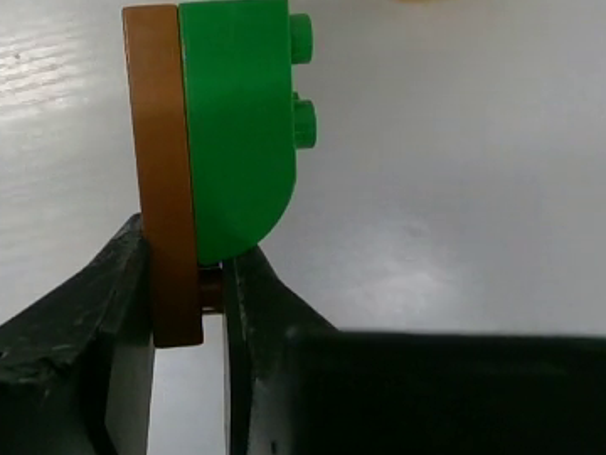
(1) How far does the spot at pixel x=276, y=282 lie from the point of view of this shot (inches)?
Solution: 4.2 inches
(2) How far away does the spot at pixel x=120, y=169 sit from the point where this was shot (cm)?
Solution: 21.1 centimeters
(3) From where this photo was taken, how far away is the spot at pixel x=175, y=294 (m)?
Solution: 0.120 meters
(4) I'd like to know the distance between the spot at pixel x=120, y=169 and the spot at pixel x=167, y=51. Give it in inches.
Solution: 4.3 inches
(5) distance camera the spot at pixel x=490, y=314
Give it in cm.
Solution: 26.0 centimeters
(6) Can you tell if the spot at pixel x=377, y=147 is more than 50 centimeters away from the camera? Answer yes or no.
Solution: no
